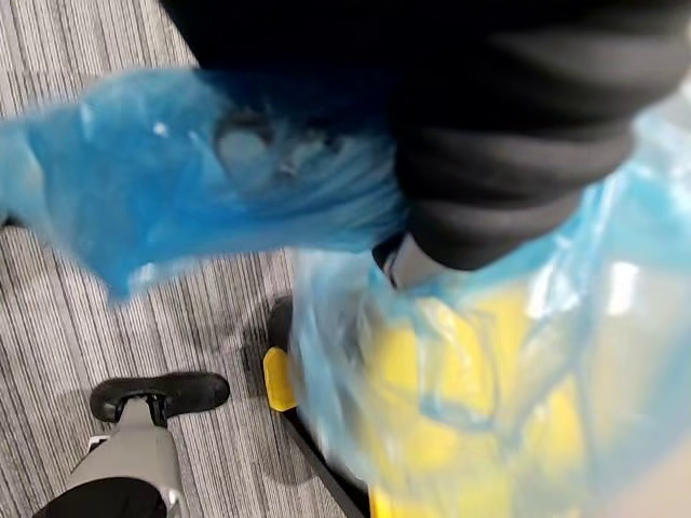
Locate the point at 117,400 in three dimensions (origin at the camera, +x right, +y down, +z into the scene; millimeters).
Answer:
(-362, 203, 498)

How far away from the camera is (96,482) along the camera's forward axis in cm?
26.9

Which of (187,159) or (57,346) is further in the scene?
(57,346)

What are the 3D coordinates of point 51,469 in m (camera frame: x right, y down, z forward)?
(-0.473, 0.315, 0.501)

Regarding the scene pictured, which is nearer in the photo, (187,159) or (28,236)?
(187,159)

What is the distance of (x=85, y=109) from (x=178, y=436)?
0.62m

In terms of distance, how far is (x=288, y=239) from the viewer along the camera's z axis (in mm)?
105

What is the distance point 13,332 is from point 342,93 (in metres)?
0.65

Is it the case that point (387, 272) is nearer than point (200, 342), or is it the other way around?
point (387, 272)

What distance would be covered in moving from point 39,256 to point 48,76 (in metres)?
0.26

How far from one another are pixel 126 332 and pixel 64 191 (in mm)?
510

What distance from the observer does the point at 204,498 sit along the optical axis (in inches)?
23.19

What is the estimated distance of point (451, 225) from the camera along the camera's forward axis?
0.237 feet

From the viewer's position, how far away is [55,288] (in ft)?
1.62

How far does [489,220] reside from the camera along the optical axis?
7.0 cm

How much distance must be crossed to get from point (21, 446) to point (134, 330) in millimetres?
226

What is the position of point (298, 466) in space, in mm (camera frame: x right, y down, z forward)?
(-117, 412, 678)

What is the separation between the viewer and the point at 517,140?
0.06 meters

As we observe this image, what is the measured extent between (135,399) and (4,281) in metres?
0.25

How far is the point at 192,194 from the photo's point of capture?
10.4cm

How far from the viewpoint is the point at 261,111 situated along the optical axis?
7.9 cm
